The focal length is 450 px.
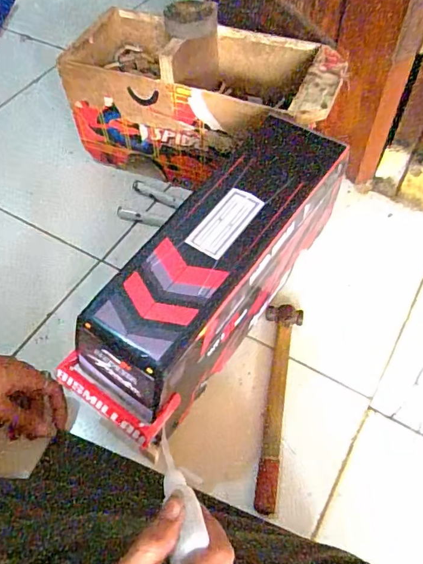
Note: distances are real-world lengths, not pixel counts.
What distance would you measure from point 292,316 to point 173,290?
0.21 m

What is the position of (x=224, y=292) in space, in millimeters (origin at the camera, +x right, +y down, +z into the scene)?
(11, 9, 399)

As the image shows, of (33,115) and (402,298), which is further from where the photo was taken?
(33,115)

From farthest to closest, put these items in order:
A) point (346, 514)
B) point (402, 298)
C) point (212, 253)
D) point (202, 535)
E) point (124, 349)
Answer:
point (402, 298) → point (346, 514) → point (212, 253) → point (124, 349) → point (202, 535)

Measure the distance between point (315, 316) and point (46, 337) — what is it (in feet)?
1.13

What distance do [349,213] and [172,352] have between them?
0.41m

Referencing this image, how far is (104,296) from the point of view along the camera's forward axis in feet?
1.36

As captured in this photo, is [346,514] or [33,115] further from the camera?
[33,115]

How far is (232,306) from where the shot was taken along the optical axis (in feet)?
1.39

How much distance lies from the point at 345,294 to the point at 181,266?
0.27 metres

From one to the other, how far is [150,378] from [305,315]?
0.860ft

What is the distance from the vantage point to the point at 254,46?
64.7 centimetres

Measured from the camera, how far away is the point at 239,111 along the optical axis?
55.8 centimetres

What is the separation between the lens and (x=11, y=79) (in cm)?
90.1

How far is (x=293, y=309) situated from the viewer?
0.57m

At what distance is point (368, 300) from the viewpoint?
60.0cm

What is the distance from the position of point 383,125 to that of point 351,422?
1.330ft

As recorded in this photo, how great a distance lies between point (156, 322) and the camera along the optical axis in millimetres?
395

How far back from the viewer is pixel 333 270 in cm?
61.2

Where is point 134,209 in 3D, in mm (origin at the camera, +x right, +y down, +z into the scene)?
(-116, -109, 681)

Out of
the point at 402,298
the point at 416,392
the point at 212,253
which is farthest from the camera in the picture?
the point at 402,298

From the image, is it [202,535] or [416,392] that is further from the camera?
[416,392]

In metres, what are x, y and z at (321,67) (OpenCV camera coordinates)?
(0.142, -0.276, 0.583)
